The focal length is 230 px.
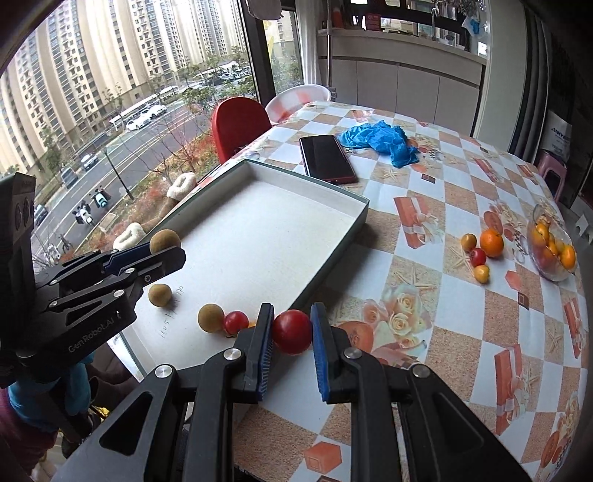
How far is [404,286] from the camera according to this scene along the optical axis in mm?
215

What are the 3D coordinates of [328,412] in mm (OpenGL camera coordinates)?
(32, -132, -154)

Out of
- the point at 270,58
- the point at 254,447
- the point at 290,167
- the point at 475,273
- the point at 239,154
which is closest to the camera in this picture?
the point at 254,447

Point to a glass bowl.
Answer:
(537,260)

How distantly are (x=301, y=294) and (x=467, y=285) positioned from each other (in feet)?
0.632

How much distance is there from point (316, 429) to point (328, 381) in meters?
0.130

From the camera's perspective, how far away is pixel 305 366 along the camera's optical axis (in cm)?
18.2

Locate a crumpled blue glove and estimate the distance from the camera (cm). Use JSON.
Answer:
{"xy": [382, 138], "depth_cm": 36.0}

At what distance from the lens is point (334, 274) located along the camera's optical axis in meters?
0.235

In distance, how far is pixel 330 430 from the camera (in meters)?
0.144

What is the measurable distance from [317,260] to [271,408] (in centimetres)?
15.7

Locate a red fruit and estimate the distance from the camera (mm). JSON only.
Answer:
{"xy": [292, 331], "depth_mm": 103}

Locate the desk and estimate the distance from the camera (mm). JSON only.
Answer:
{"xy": [463, 375], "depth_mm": 146}

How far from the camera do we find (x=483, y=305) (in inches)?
7.16

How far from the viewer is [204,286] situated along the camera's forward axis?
23.8cm

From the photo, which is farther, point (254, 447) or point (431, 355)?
point (431, 355)

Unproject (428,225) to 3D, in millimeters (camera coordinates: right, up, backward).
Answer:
(181, 37, -259)

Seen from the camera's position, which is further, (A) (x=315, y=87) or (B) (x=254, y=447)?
(A) (x=315, y=87)

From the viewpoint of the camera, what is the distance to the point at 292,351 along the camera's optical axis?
4.18 inches

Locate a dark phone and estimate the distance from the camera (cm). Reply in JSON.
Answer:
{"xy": [326, 158], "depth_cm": 35.9}

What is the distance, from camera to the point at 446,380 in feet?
0.489

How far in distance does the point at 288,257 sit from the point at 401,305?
13.1 cm
